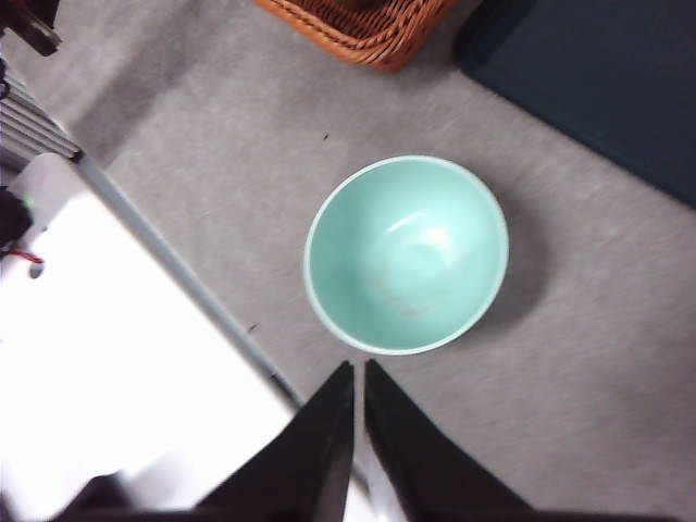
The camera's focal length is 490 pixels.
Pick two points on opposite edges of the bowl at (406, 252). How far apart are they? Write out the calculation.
Actual span ≈ 11.9 cm
Edges: (304, 263), (508, 247)
Span in pixels = √((508 − 304)² + (263 − 247)²) = 205 px
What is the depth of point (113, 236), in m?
0.425
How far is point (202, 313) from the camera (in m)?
0.379
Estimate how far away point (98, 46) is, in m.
0.498
